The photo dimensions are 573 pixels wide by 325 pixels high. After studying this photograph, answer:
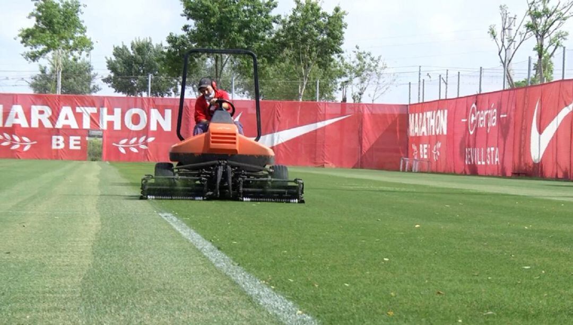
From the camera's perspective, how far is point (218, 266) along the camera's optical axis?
466 cm

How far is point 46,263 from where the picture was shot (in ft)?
15.6

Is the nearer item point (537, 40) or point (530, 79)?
point (530, 79)

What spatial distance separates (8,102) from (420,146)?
18.6 meters

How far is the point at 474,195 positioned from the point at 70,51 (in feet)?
131

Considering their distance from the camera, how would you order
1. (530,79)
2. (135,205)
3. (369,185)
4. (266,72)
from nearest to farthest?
(135,205) → (369,185) → (530,79) → (266,72)

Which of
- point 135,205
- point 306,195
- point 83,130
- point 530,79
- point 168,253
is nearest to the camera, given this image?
point 168,253

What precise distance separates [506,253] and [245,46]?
135ft

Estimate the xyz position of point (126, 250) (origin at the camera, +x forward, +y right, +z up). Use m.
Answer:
(5.29, -1.14, -0.63)

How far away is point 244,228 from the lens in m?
6.76

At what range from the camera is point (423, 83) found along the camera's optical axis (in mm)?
35594

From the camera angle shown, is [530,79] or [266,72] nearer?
[530,79]

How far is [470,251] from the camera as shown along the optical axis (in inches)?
225

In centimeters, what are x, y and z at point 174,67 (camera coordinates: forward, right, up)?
(4709, -707, 601)

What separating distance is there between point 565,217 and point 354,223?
3241 mm

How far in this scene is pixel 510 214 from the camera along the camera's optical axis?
9.33m

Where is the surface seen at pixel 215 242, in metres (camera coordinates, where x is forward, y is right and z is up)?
(5.78, -0.55, -0.62)

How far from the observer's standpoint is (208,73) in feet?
245

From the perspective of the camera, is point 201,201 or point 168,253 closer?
point 168,253

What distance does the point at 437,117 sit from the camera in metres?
32.4

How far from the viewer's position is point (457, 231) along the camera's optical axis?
7125 millimetres

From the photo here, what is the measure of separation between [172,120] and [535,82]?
88.8 feet

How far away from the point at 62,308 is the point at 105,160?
1209 inches
